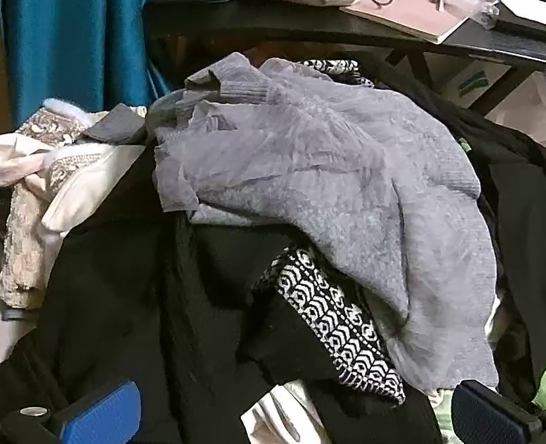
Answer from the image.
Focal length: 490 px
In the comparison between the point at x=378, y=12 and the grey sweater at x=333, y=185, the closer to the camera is the grey sweater at x=333, y=185.
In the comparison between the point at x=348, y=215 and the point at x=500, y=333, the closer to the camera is the point at x=348, y=215.
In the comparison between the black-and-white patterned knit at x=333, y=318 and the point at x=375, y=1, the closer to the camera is the black-and-white patterned knit at x=333, y=318.
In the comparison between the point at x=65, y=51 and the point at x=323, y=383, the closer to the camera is the point at x=323, y=383.
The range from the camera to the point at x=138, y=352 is 43.4 cm.
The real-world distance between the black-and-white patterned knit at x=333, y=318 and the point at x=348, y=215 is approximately 9.5 cm.
